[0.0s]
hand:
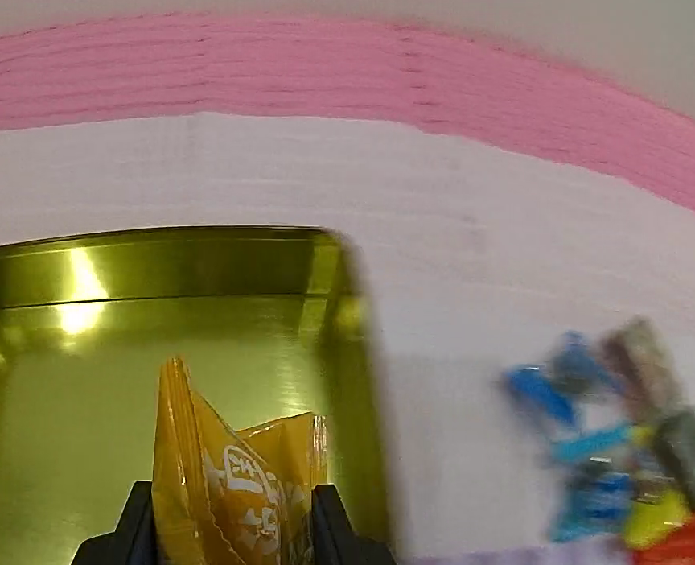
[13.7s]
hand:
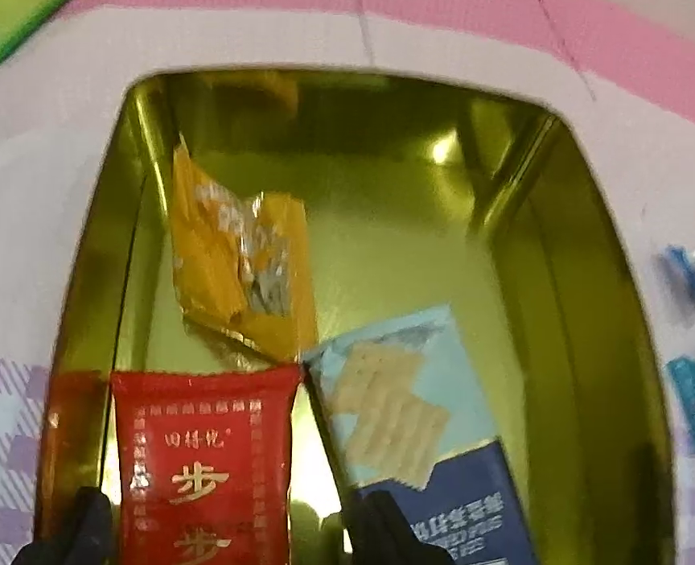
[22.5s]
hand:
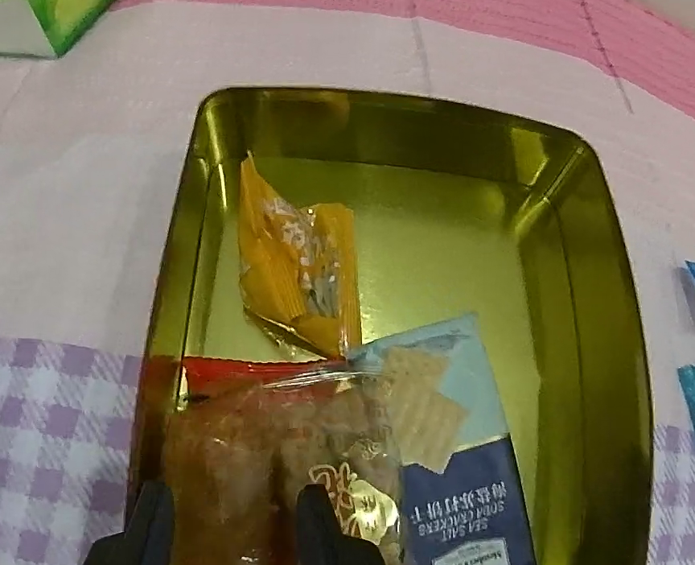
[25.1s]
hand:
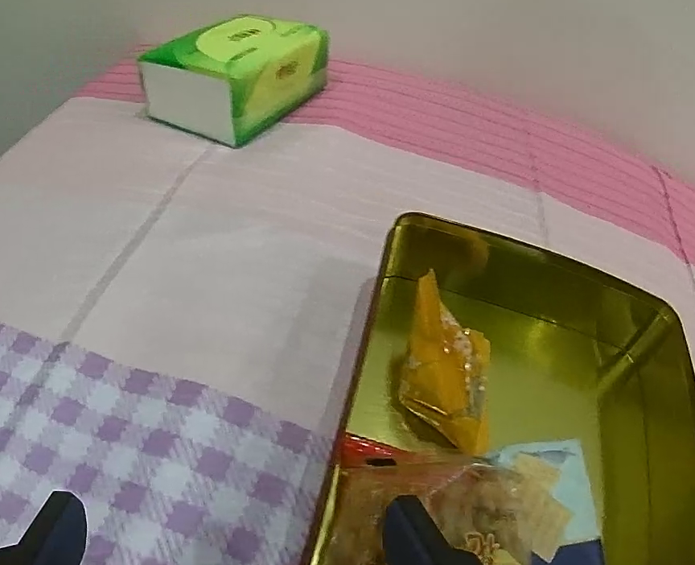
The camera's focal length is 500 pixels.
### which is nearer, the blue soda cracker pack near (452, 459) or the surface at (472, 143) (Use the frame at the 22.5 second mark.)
the blue soda cracker pack near (452, 459)

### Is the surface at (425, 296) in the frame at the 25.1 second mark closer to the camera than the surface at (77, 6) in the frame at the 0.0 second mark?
yes

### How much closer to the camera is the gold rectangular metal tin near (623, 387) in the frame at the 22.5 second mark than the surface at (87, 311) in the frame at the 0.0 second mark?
3.2cm

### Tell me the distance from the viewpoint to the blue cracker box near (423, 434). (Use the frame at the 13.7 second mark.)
approximately 15.1cm

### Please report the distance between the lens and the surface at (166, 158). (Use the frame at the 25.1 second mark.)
approximately 34.6cm

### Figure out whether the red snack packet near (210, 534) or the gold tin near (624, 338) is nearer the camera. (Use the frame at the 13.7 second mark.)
the red snack packet

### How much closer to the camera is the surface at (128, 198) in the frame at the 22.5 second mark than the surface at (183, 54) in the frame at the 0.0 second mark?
11.4cm

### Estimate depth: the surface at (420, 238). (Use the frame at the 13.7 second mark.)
approximately 21.0cm

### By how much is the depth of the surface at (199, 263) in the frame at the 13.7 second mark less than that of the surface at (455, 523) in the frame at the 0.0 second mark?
4.2cm

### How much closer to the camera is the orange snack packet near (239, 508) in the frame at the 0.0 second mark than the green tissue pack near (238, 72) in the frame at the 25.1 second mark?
23.0cm

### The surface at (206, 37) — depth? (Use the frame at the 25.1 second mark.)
approximately 36.3cm

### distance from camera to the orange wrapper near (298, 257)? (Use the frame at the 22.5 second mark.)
approximately 18.1cm

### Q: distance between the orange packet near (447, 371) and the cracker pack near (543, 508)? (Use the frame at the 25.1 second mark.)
approximately 7.5cm

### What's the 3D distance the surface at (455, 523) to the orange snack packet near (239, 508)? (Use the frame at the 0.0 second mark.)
approximately 13.1cm

